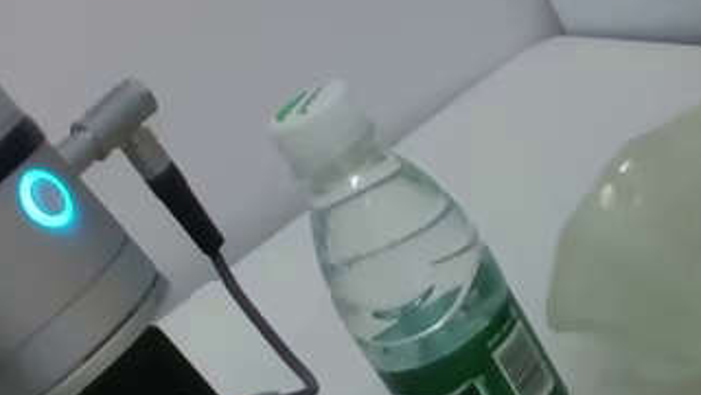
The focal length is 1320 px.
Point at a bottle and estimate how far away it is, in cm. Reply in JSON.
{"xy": [423, 297], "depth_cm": 46.4}
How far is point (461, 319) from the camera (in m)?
0.468
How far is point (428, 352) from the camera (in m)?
0.471
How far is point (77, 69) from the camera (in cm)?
83.8
